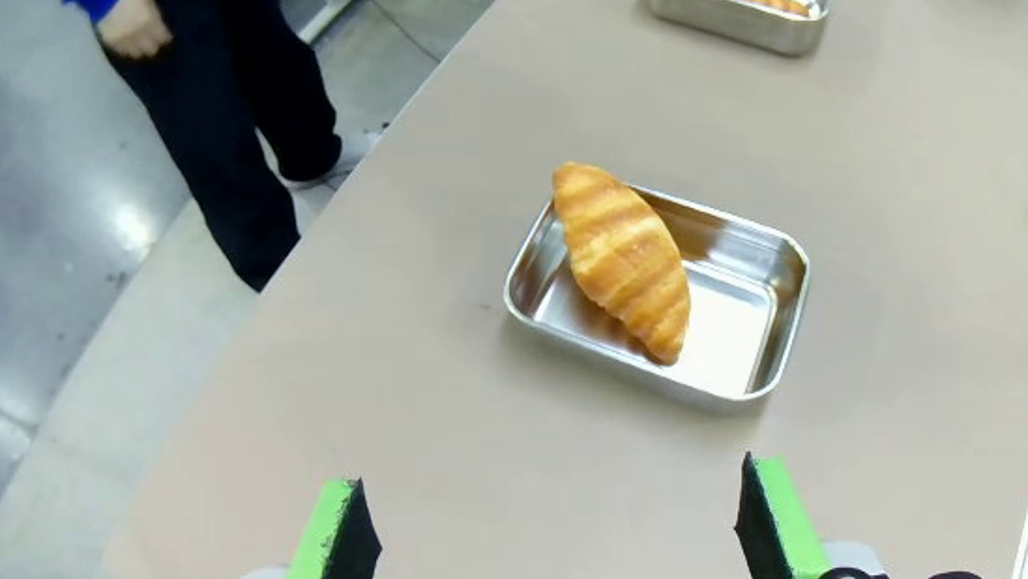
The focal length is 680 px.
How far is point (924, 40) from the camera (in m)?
0.614
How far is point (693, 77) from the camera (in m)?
0.595
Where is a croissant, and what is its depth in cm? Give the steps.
Pixel: (624, 255)
Opposite edges: (554, 187), (688, 321)
Size in the image = √((688 - 554)² + (321 - 187)²) = 190 px
Actual size ≈ 12.6 cm
Distance = focal length · actual size / size in the image = 680 · 12.6 / 190 = 45.1 cm
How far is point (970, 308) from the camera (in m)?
0.460
